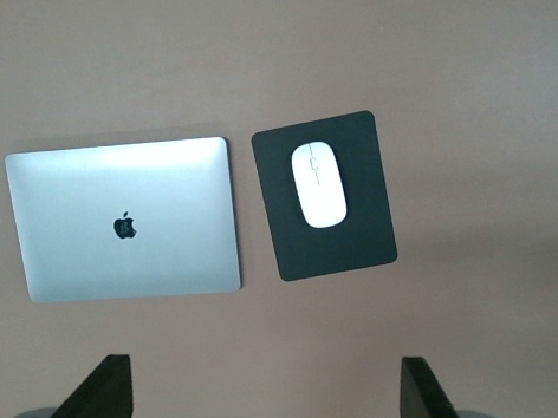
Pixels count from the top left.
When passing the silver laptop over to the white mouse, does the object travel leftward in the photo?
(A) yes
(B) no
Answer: B
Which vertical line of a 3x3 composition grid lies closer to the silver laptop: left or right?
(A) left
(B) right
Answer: A
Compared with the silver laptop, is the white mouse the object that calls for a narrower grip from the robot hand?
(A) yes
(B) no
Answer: A
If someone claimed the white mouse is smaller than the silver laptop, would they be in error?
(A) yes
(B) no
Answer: B
